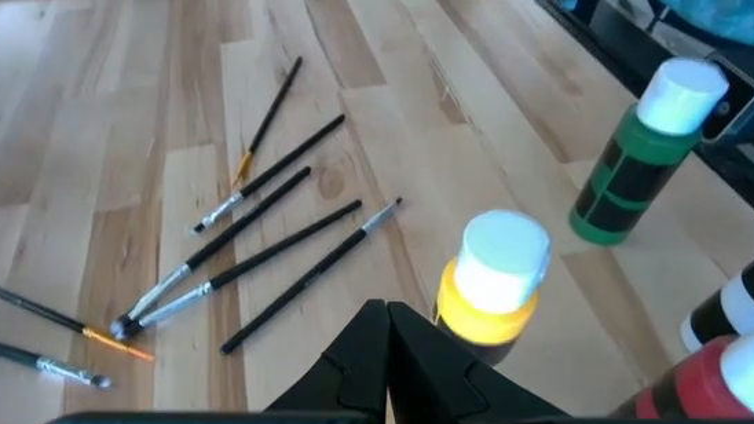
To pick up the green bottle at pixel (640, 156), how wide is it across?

Roughly 3.3cm

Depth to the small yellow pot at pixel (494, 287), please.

Roughly 13.6cm

